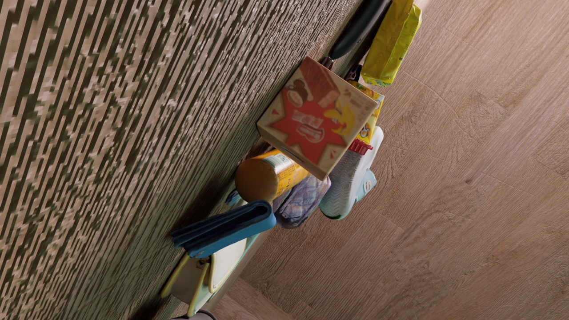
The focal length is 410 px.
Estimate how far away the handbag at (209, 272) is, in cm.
61.2
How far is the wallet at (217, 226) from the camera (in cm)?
46.1
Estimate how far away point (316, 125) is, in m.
0.420
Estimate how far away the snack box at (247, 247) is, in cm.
83.3
